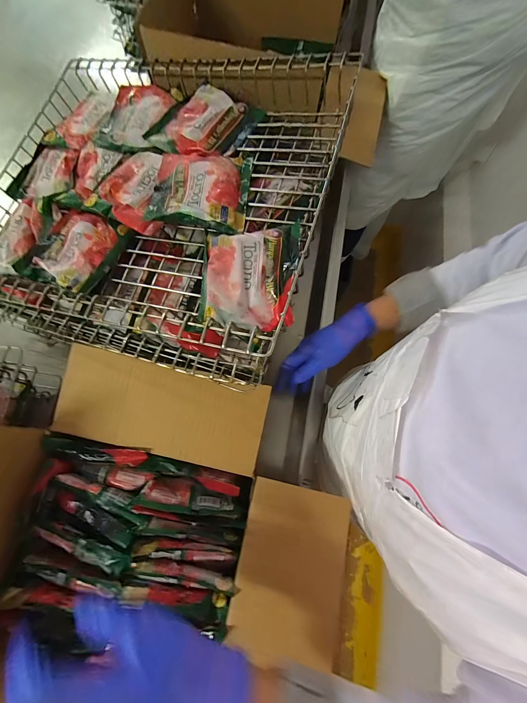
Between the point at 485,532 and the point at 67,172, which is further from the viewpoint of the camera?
the point at 67,172

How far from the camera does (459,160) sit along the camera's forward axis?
1124mm

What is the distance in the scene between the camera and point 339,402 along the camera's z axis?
1.343 feet

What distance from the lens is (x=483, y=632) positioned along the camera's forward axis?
0.144 metres

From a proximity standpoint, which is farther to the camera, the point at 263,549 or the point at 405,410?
the point at 263,549

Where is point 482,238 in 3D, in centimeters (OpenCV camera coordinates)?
(72.2, -37.1, 94.5)

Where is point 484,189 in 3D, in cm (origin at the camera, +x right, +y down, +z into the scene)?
(73.7, -53.8, 95.4)

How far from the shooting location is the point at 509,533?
0.139m

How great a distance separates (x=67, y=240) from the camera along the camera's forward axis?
41.1 centimetres

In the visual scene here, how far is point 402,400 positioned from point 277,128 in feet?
1.498

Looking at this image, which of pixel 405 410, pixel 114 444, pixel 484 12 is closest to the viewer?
pixel 405 410

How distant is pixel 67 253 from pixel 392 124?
0.738 m

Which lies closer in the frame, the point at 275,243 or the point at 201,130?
the point at 275,243

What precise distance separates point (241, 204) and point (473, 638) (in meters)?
0.457

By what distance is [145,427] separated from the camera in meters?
0.402

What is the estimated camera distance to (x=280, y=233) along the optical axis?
361 millimetres

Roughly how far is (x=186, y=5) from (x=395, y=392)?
86.0cm

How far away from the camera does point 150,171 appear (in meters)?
0.421

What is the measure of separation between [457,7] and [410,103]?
13.9 cm

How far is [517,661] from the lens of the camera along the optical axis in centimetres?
13.1

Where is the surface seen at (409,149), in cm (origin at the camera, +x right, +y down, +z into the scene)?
(35.3, -49.0, 69.6)

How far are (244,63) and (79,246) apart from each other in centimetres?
37.5

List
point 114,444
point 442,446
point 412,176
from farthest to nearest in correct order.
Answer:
point 412,176 > point 114,444 > point 442,446
